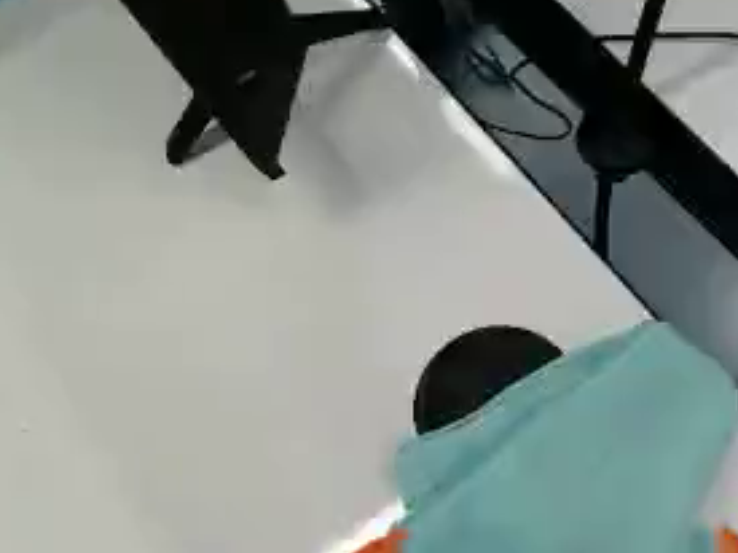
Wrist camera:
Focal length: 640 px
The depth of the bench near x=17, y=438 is 40.0 centimeters.
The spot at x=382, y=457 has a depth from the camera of 33.6 centimeters.
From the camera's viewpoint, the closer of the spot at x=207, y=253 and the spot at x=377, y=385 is the spot at x=377, y=385.
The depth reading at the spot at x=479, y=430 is 30.6 centimeters.
